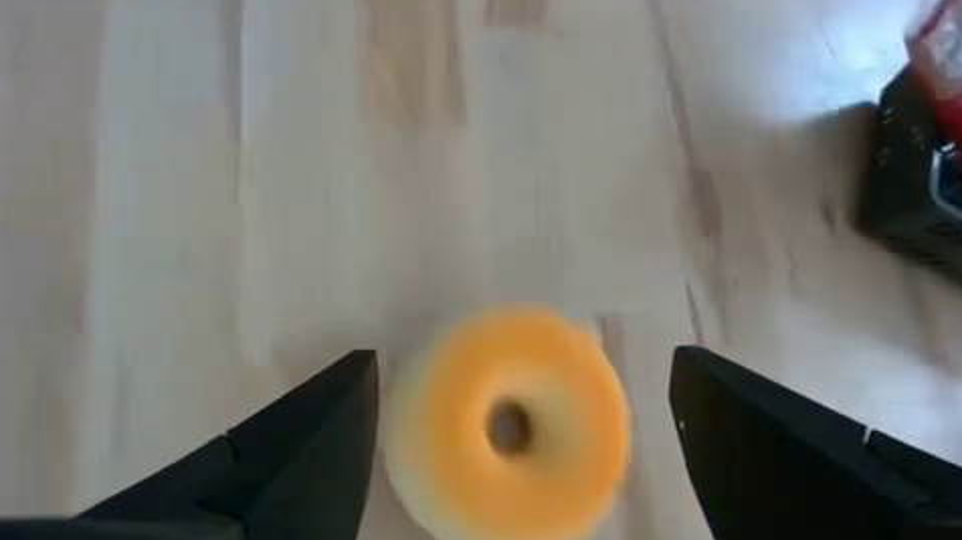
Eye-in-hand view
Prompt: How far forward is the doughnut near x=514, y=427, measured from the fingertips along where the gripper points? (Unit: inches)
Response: 3.8 inches

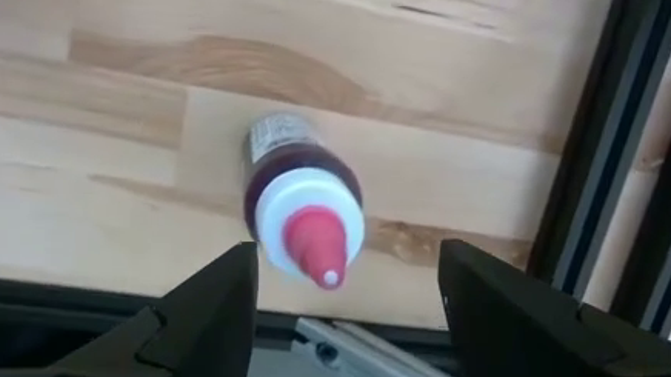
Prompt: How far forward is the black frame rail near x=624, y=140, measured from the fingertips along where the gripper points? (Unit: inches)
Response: 4.8 inches

